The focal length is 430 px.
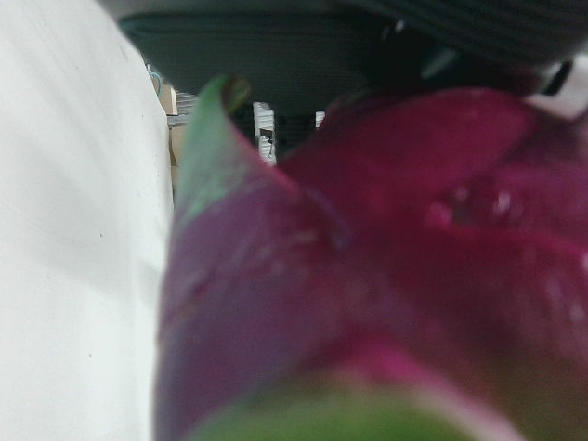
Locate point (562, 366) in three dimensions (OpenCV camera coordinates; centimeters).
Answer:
(3.9, 2.1, 6.3)

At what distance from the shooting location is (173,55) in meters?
0.097

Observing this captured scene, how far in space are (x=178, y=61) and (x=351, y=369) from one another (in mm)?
77

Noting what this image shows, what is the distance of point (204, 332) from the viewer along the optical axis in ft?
0.248

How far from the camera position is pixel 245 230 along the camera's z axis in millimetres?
80

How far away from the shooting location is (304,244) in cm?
7.5

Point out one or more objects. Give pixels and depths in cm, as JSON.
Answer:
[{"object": "fruit", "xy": [386, 277], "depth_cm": 6.9}]

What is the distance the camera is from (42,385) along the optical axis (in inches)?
16.61

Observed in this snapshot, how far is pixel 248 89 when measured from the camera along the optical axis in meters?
0.101

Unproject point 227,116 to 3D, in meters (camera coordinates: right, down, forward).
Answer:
(-0.015, -0.023, 0.095)

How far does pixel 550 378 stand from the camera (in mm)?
62

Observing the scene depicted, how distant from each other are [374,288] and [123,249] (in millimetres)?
735

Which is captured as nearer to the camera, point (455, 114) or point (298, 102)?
point (455, 114)

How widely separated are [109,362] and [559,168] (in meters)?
0.647

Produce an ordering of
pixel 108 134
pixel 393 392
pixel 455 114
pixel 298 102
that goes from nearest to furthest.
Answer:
pixel 393 392, pixel 455 114, pixel 298 102, pixel 108 134

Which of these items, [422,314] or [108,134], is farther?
[108,134]

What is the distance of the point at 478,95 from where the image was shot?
8.4cm

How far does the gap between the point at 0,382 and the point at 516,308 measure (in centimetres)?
42.1
